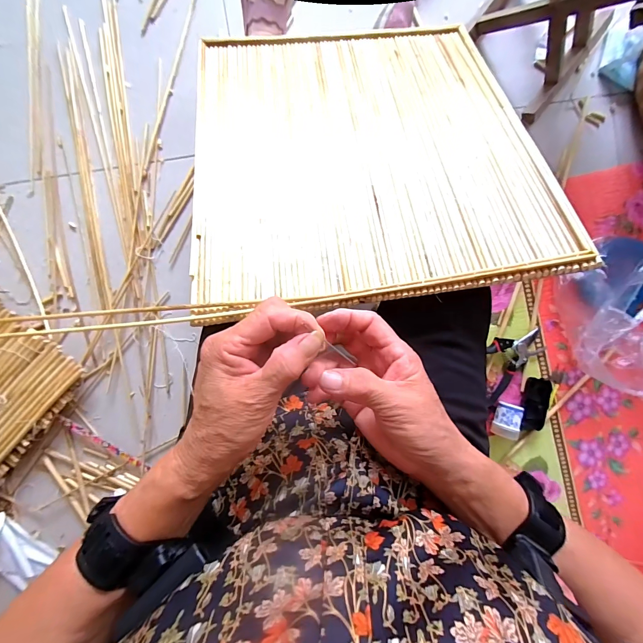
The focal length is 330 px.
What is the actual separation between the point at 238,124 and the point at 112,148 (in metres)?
0.35

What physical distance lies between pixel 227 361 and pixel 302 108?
0.44 m

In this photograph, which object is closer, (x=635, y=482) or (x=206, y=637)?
(x=206, y=637)

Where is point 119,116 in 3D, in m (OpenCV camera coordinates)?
(-0.409, -0.415, 0.663)

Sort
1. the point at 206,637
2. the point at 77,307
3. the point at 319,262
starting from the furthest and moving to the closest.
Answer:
the point at 77,307, the point at 319,262, the point at 206,637

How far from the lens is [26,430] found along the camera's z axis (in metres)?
0.62

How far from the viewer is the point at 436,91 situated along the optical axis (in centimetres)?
47.9

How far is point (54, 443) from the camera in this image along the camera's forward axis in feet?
2.23

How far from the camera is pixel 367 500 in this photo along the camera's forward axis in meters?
0.25

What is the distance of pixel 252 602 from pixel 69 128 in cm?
86.1

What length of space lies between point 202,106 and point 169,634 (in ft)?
1.93

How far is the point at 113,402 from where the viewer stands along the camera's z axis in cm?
68.4

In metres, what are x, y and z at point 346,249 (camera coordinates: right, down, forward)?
(0.030, -0.087, 0.392)

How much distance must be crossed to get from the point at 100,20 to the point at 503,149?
0.82 m

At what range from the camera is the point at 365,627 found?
0.514 ft

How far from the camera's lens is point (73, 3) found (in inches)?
25.61

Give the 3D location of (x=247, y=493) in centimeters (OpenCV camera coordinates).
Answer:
(-6.5, 15.0, 28.5)

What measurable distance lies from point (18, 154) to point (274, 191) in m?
0.61

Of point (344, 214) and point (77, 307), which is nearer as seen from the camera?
point (344, 214)

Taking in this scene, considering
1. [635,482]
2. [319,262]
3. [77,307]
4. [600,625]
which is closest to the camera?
[600,625]

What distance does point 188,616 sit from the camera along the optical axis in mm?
175

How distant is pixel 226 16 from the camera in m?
0.66
